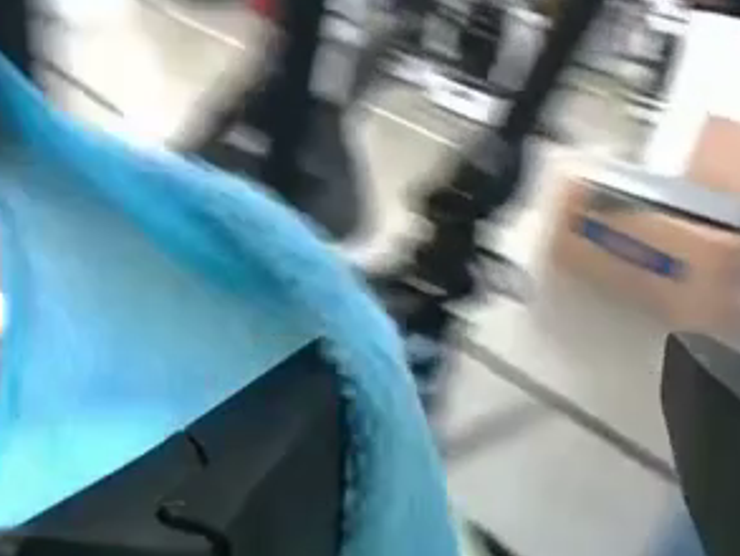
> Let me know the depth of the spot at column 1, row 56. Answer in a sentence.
Its depth is about 9.1 cm.
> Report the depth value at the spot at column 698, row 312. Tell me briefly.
Maybe 285.4 cm.
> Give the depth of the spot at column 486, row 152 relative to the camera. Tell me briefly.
Looks like 73.1 cm.
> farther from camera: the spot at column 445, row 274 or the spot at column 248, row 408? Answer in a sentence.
The spot at column 445, row 274 is more distant.
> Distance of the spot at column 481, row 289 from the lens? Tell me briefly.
Somewhere near 79.9 cm.
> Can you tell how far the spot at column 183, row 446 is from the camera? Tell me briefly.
About 7.4 cm.
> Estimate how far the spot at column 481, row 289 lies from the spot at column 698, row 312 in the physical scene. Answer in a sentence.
It's about 232.1 cm.
